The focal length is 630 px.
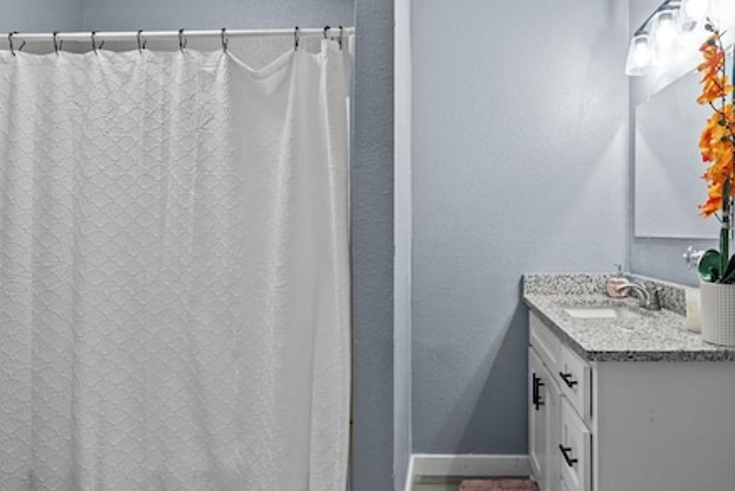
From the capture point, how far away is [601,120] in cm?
295

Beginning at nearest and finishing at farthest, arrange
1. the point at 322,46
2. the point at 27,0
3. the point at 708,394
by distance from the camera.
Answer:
the point at 708,394, the point at 322,46, the point at 27,0

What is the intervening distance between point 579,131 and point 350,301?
5.40ft

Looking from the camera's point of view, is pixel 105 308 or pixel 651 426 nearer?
pixel 651 426

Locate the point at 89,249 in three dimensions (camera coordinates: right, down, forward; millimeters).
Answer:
(-846, 10, 2056)

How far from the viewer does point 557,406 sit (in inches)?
87.7

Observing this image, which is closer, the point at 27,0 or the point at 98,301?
the point at 98,301

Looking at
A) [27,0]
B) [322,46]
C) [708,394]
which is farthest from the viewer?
[27,0]

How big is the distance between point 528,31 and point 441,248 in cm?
113

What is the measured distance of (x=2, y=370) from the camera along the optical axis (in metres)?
2.10

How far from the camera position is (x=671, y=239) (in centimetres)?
242

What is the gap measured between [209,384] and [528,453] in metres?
1.70

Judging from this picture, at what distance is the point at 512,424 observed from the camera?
3063 millimetres

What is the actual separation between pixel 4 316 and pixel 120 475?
0.60 metres

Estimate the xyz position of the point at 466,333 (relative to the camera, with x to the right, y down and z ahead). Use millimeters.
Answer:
(484, 426, 3048)

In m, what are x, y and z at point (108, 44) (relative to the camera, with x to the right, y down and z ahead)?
(-1.22, -0.96, 3.14)

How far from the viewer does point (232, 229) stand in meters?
2.00

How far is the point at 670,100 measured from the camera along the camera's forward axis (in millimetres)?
2362

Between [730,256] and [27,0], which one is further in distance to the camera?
[27,0]

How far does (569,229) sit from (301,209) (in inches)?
61.0

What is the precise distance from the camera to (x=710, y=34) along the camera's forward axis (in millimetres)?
2034

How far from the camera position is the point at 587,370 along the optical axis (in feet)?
5.77

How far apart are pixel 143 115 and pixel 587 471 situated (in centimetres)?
169
